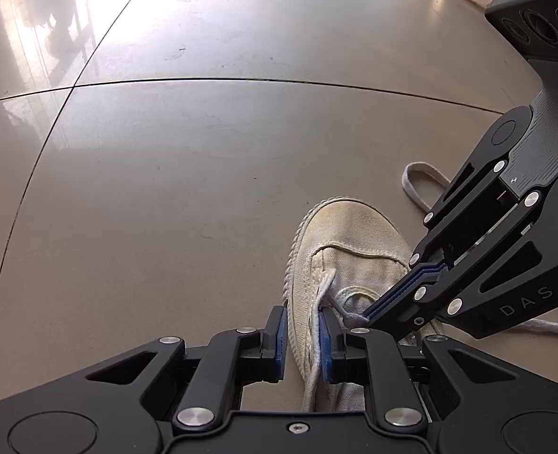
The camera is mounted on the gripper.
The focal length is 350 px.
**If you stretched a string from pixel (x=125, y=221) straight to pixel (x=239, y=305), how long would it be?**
9.7cm

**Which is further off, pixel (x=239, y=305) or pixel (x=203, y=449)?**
pixel (x=239, y=305)

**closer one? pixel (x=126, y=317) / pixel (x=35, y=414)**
pixel (x=35, y=414)

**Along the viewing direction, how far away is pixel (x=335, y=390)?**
15.7cm

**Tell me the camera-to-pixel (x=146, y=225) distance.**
22.4cm

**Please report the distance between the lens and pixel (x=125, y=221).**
22.4cm

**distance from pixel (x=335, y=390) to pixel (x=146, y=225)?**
15.6cm

